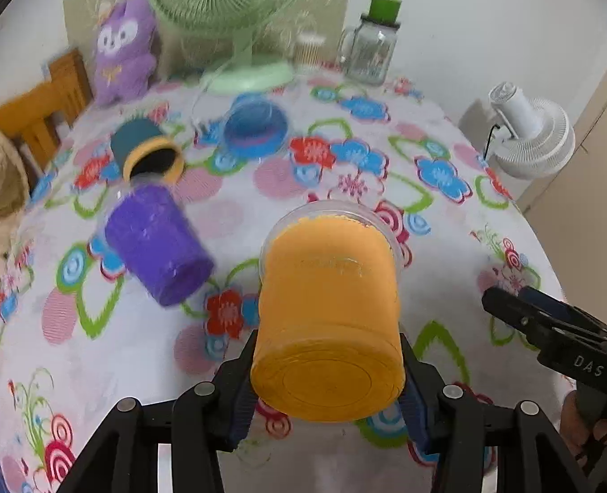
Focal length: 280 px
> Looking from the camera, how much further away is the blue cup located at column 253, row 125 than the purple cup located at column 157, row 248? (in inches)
About 6 inches
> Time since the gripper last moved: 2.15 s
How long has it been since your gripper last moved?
My gripper last moved 2.15 s ago.
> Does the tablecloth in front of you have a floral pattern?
Yes, it does.
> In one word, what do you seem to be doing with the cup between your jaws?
Grasping
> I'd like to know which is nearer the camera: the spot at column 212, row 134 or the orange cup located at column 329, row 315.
The orange cup located at column 329, row 315
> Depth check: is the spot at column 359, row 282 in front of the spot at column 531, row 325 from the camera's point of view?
Yes
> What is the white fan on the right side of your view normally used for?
It is normally used to blow air and keep people cool.
